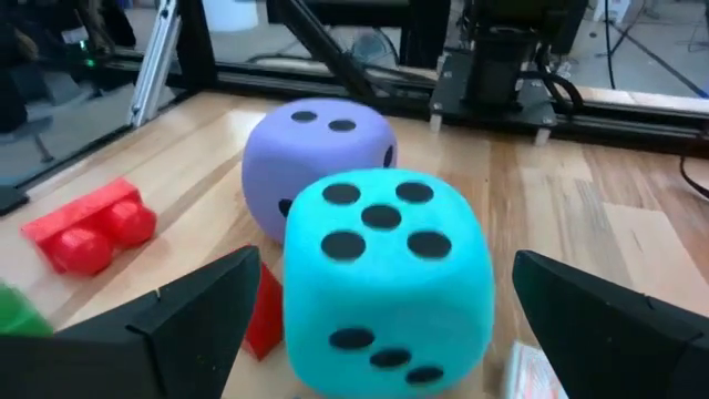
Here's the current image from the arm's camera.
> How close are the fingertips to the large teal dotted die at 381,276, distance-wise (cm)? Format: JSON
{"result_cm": 1.8}
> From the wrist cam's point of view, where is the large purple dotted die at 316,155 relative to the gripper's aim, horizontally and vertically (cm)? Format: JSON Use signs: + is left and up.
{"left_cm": 3.2, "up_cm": 0.8}
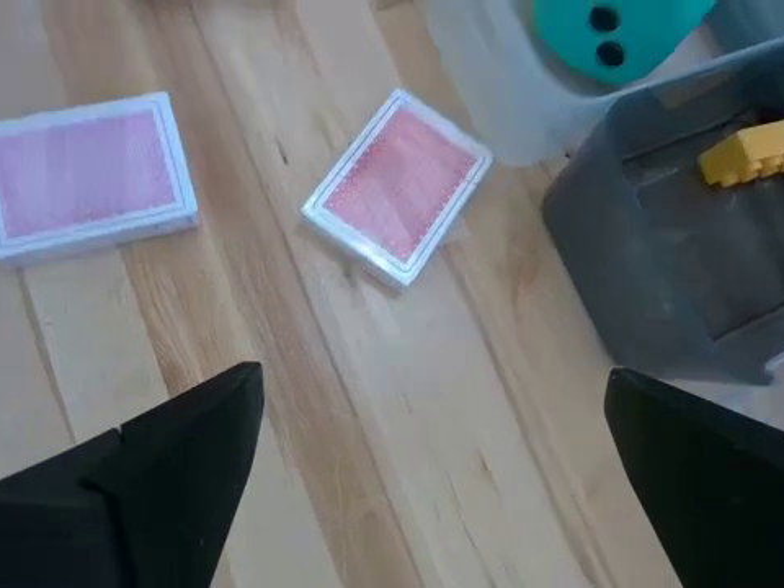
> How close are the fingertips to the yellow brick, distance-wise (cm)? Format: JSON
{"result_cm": 29.9}
